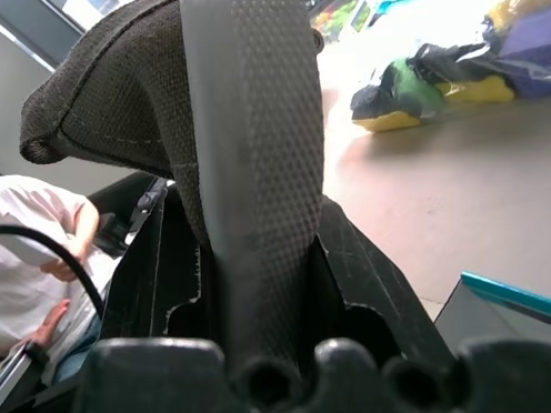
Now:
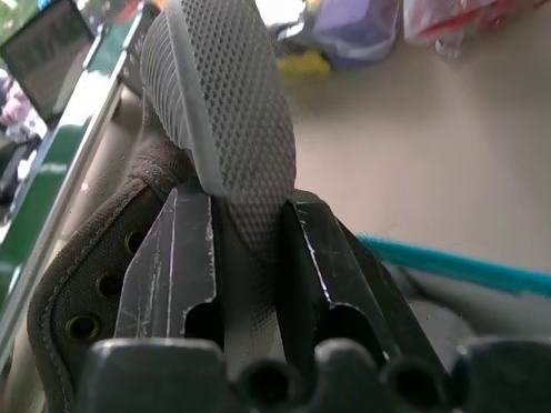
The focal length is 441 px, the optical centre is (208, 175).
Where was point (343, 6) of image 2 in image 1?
[539, 27]
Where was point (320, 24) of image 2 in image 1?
[509, 47]
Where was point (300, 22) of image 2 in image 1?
[485, 45]
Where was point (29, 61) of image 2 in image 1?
hidden
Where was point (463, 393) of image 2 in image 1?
on the gripper
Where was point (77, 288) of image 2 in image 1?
moved
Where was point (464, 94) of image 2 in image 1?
out of view
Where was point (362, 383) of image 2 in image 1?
on the gripper
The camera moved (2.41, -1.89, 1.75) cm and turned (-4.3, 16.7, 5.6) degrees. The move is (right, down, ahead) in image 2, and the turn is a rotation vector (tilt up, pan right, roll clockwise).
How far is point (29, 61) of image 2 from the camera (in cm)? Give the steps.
In image 1: hidden, so can't triangulate
Estimated depth ≈ 91.8 cm
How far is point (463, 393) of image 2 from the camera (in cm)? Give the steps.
In image 1: it moves with the camera, so can't triangulate
Estimated depth ≈ 5.7 cm
